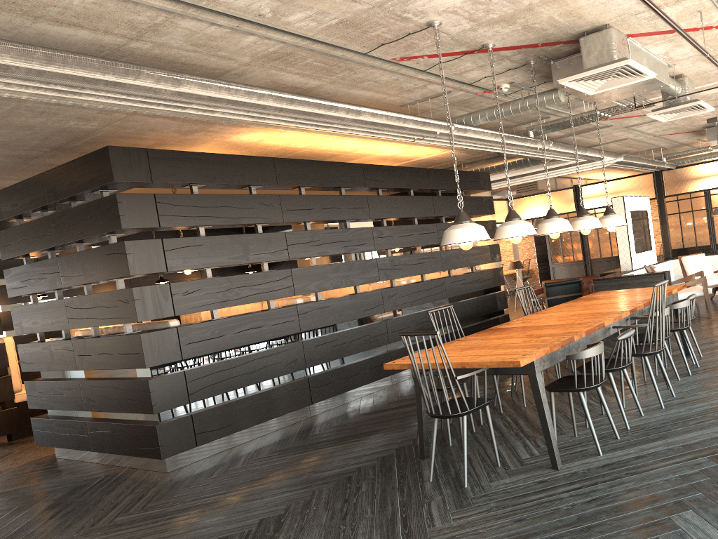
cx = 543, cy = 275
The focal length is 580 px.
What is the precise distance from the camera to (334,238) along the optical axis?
6596mm

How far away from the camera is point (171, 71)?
3473 millimetres

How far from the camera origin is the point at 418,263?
25.5 ft

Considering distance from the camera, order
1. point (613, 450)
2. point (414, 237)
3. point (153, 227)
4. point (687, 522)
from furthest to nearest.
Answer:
point (414, 237) → point (153, 227) → point (613, 450) → point (687, 522)

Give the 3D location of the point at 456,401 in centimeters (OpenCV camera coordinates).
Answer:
(-56, 81, 375)

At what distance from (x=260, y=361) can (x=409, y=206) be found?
2.85 meters

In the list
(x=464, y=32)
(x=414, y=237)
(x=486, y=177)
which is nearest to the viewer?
(x=464, y=32)

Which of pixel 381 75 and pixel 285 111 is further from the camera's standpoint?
pixel 381 75

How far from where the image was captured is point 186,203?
521 centimetres

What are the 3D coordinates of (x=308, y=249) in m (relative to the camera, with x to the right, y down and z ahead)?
(-2.54, -0.28, 6.28)

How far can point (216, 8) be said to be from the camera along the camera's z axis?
3.40 metres

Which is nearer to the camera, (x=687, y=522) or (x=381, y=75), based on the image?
(x=687, y=522)

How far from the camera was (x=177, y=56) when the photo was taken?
4.02m

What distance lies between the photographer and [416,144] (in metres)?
8.09

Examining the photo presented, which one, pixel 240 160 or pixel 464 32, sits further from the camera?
pixel 240 160

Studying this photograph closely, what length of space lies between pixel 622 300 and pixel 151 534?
4.28 metres

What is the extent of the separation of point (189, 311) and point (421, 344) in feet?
9.85

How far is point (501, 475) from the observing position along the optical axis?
3.85 m

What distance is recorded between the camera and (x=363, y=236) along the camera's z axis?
22.9 feet

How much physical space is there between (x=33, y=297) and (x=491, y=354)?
5.30 meters

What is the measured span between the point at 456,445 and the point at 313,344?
97.5 inches

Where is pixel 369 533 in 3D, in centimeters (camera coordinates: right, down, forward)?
(-97, 145, 327)

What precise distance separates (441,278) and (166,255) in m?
3.63
